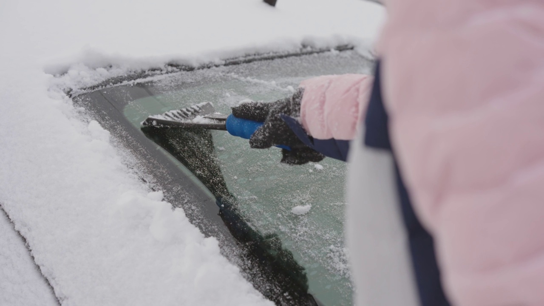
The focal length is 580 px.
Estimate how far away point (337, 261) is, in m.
0.832
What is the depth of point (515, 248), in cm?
40.3
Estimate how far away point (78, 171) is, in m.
0.915
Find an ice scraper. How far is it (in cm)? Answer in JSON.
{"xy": [204, 121], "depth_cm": 103.8}
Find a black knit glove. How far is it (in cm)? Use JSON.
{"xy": [278, 128], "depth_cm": 78.3}
